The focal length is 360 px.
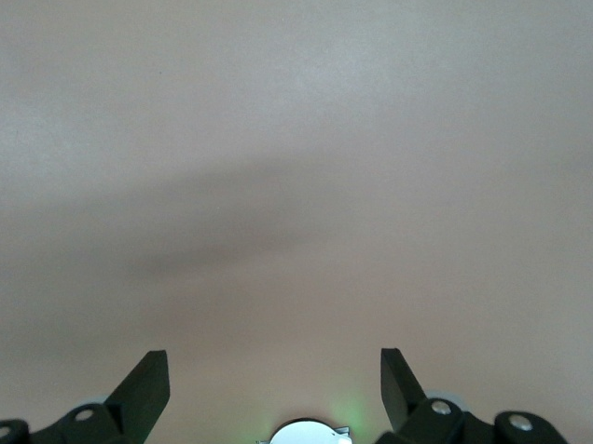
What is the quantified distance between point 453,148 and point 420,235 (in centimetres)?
14.9

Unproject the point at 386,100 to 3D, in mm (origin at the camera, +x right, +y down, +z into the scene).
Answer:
(134, -180, 535)

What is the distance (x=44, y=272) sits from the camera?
60.4 centimetres

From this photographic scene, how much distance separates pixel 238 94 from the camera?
528 millimetres

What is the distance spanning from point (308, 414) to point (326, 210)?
0.41m

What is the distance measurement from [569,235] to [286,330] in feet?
1.68

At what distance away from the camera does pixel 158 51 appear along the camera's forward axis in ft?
1.67

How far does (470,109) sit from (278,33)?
30.6 centimetres

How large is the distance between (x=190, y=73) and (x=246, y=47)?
0.09 m

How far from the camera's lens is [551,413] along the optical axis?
71.5 cm

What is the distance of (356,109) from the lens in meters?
0.54

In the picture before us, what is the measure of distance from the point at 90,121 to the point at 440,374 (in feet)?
2.44

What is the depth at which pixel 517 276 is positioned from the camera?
2.048 feet

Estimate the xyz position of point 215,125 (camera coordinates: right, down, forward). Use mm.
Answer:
(-121, -145, 540)

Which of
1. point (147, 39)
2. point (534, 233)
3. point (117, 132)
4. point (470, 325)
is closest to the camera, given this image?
point (147, 39)

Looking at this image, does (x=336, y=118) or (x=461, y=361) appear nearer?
(x=336, y=118)

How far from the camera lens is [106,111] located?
531 mm

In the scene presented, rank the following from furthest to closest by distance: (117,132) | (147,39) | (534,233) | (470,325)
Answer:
(470,325), (534,233), (117,132), (147,39)

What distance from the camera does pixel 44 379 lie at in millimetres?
665

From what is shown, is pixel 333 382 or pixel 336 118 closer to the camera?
pixel 336 118

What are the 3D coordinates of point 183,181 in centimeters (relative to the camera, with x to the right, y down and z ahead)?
(-17.7, -6.3, 56.4)

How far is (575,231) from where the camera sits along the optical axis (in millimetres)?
601

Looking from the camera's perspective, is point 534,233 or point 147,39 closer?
point 147,39
